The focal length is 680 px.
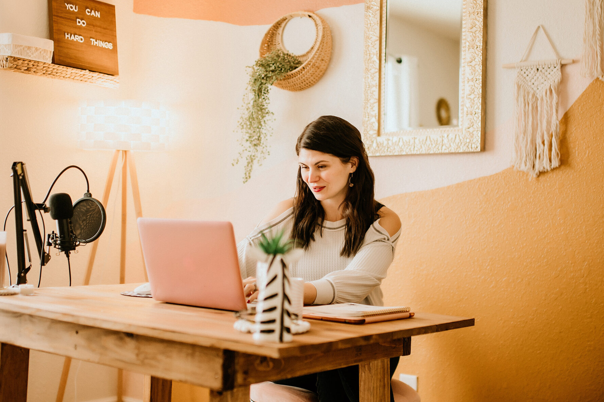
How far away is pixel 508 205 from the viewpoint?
2.47m

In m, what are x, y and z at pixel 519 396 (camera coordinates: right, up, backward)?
(0.76, -0.69, -2.41)

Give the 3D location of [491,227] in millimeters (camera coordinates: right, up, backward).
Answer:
(689, -96, -2503)

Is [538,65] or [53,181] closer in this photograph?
[538,65]

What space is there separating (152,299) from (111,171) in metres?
1.65

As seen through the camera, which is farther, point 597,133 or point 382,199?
point 382,199

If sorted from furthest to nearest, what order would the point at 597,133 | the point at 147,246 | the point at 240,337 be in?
the point at 597,133 → the point at 147,246 → the point at 240,337

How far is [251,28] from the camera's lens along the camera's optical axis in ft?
10.5

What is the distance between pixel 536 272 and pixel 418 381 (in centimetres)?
62

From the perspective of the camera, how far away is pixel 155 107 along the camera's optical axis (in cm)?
322

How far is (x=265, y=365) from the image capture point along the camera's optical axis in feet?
4.33

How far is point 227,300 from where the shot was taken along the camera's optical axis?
1.61 meters

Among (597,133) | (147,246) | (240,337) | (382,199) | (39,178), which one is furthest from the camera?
(39,178)

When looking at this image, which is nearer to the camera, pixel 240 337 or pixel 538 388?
pixel 240 337

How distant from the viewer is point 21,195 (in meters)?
2.77

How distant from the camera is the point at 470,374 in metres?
2.52

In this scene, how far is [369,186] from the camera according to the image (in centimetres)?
222

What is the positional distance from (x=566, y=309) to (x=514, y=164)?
527 millimetres

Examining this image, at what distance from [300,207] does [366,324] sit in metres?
0.80

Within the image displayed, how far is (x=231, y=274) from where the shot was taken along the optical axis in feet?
5.11

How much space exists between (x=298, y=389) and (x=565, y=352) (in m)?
0.97

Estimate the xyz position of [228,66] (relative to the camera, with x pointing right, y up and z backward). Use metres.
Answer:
(-0.36, 0.65, -3.29)

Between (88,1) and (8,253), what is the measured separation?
4.27 ft
